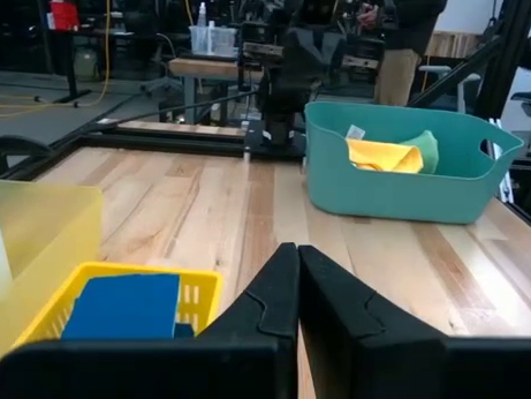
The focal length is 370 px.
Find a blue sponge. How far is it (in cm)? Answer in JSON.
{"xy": [123, 310], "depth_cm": 23.6}
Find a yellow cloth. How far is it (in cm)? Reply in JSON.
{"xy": [374, 156], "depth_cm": 53.9}
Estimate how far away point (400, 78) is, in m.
1.814
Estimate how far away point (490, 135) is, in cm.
54.6
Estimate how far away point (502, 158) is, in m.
0.458
